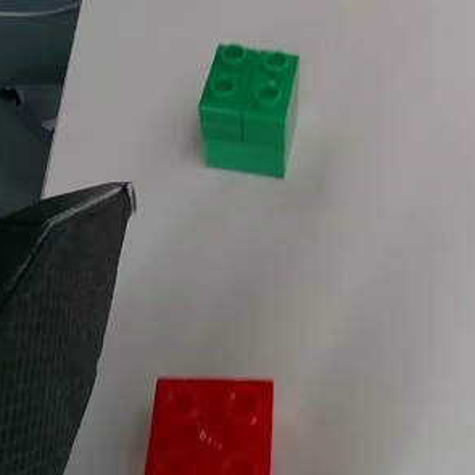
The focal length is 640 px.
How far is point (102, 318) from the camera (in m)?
0.088
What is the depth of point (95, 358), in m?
0.085
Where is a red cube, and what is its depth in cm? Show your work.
Position in the image: (208, 453)
Edges: (148, 443), (270, 446)
Apparent size = √((270 − 148)² + (446 − 443)²) = 122 px
Actual size ≈ 3.0 cm
Distance = focal length × actual size / apparent size = 640 × 3.0 / 122 = 15.7 cm
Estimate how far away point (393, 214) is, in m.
0.237
